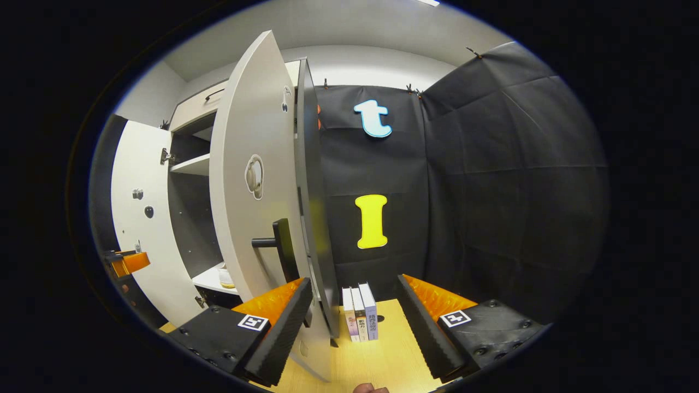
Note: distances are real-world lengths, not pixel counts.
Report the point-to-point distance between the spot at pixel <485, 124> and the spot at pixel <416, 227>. 29.2 in
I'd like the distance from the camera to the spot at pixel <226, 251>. 4.3 in
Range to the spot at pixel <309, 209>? 14.3 in
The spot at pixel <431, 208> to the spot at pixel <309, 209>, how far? 32.1 in
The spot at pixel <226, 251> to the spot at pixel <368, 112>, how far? 40.3 in
